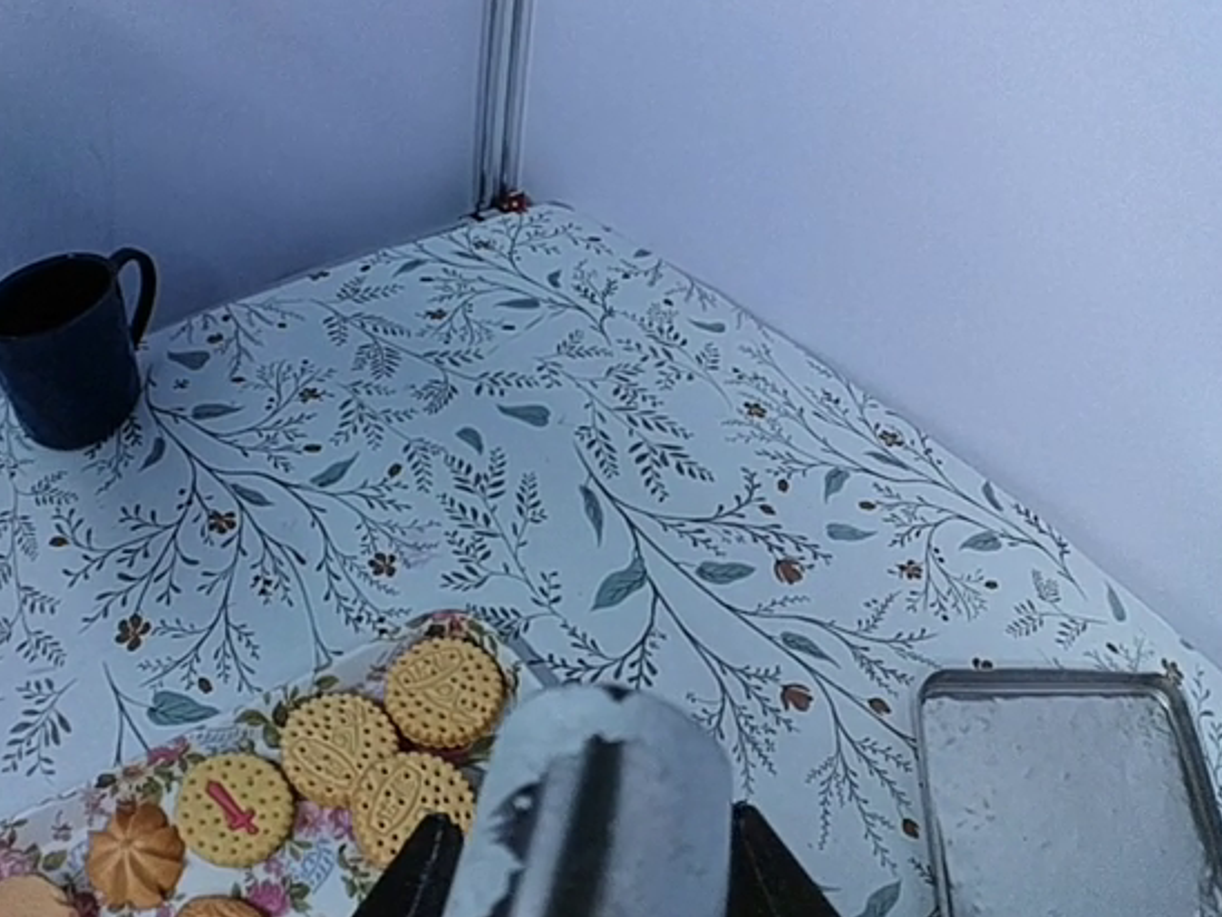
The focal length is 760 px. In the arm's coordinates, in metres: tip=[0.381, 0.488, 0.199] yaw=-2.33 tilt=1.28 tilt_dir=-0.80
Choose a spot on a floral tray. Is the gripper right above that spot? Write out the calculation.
Floral tray: pixel (311, 886)
Spot straight below the gripper: (587, 841)
Error right in the image ≈ -0.081 m
Error up in the image ≈ 0.036 m (as if seen from straight overhead; perspective puts the point's pixel below the landing spot)
Image right, in the arm's axes = (cos(yaw), sin(yaw)) = (cos(-2.33), sin(-2.33)) = (-0.688, -0.725)
Image up, in the arm's axes = (-sin(yaw), cos(yaw)) = (0.725, -0.688)
Move = error right × image right + error up × image up = -0.081 × (-0.688, -0.725) + 0.036 × (0.725, -0.688) = (0.082, 0.034) m
Goal = tip + move = (0.381, 0.488) + (0.082, 0.034) = (0.463, 0.522) m
Length of the move = √(0.082² + 0.034²) = 0.089 m
Lined up (within 0.02 m)? 0.089 ≥ 0.02, so no
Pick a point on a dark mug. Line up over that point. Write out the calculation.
Dark mug: pixel (63, 340)
Spot straight below the gripper: (587, 841)
Error right in the image ≈ -0.257 m
Error up in the image ≈ 0.255 m
Image right, in the arm's axes = (cos(yaw), sin(yaw)) = (cos(-2.33), sin(-2.33)) = (-0.688, -0.725)
Image up, in the arm's axes = (-sin(yaw), cos(yaw)) = (0.725, -0.688)
Move = error right × image right + error up × image up = -0.257 × (-0.688, -0.725) + 0.255 × (0.725, -0.688) = (0.362, 0.011) m
Goal = tip + move = (0.381, 0.488) + (0.362, 0.011) = (0.743, 0.499) m
Length of the move = √(0.362² + 0.011²) = 0.362 m
Lined up before moving (within 0.02 m)? 0.362 ≥ 0.02, so no
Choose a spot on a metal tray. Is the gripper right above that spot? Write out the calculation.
Metal tray: pixel (964, 686)
Spot straight below the gripper: (587, 841)
Error right in the image ≈ 0.209 m
Error up in the image ≈ 0.130 m
Image right, in the arm's axes = (cos(yaw), sin(yaw)) = (cos(-2.33), sin(-2.33)) = (-0.688, -0.725)
Image up, in the arm's axes = (-sin(yaw), cos(yaw)) = (0.725, -0.688)
Move = error right × image right + error up × image up = 0.209 × (-0.688, -0.725) + 0.130 × (0.725, -0.688) = (-0.050, -0.241) m
Goal = tip + move = (0.381, 0.488) + (-0.050, -0.241) = (0.331, 0.247) m
Length of the move = √((-0.050)² + (-0.241)²) = 0.246 m
Lined up (within 0.02 m)? 0.246 ≥ 0.02, so no
